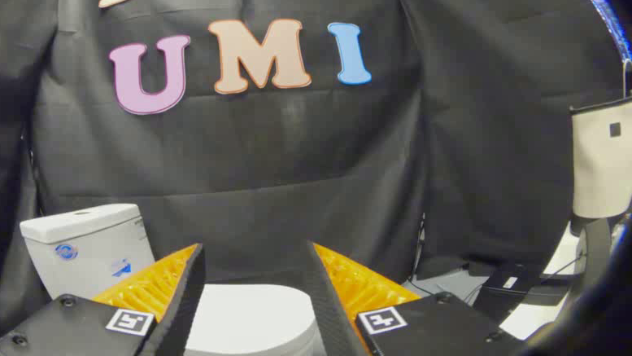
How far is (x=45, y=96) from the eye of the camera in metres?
0.519

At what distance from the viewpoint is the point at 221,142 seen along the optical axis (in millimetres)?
806

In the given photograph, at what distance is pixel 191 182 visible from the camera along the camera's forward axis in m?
0.797

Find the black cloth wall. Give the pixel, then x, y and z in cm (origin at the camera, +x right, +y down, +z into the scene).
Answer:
(238,167), at (-24.9, -3.7, 83.8)

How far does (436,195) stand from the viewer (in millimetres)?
1062

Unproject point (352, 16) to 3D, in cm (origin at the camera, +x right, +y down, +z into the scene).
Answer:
(18.9, -73.8, 90.0)

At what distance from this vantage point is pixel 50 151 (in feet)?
1.838

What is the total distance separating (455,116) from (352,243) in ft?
2.300

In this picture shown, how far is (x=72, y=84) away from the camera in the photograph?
0.574 meters

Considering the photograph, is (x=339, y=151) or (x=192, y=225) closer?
(x=192, y=225)

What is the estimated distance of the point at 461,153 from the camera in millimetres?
962

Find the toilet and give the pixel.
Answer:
(222, 338)

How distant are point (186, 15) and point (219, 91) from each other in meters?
0.347

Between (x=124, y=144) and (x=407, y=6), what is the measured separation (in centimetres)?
144.5

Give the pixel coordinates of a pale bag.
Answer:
[606, 155]

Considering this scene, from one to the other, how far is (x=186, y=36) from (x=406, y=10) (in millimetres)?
1063

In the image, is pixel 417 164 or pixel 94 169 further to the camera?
pixel 417 164

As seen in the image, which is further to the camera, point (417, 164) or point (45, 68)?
point (417, 164)

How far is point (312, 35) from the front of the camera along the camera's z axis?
2.746ft

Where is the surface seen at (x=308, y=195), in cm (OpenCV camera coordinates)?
(-2.4, 7.2, 92.9)
